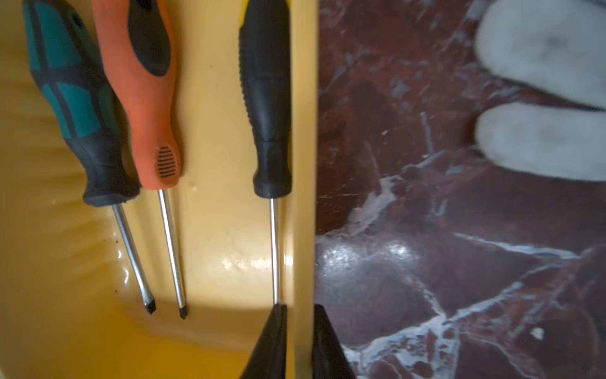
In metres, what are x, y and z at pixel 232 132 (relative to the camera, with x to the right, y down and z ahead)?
(-0.036, -0.031, 0.121)

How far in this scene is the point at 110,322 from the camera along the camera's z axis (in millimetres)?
146

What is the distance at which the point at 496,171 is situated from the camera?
0.11 meters

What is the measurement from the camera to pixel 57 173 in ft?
0.42

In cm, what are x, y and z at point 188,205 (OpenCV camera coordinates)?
(-6.9, 0.9, 13.6)

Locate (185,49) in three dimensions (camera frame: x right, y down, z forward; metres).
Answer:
(-0.059, -0.070, 0.114)

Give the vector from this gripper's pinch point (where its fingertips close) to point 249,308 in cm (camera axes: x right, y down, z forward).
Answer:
(-3.3, 2.6, 5.3)

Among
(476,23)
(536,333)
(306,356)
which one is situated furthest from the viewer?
(536,333)

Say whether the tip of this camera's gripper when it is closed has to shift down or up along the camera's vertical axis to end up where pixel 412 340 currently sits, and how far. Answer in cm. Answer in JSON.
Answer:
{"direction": "down", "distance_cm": 3.9}

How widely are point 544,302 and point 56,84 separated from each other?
273mm

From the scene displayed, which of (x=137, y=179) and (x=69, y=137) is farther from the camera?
(x=137, y=179)

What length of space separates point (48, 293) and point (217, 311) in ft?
0.31

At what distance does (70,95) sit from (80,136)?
18 millimetres

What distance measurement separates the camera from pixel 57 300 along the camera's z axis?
0.13 metres

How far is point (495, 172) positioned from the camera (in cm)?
10.6

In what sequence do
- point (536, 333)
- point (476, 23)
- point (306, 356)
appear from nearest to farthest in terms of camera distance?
point (306, 356) < point (476, 23) < point (536, 333)

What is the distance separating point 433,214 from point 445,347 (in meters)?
0.08

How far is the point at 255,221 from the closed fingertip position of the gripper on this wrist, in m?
0.06

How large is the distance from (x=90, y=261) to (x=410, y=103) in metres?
0.21

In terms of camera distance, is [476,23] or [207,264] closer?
[476,23]

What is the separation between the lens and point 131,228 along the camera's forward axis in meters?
0.15

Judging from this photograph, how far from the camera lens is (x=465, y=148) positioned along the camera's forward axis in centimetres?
10.6

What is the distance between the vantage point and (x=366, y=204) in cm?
12.1

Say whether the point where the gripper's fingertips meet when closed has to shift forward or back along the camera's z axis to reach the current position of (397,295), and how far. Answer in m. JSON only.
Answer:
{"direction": "forward", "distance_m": 0.036}

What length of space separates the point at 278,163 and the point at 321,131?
0.03 m

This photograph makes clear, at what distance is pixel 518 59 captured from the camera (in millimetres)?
90
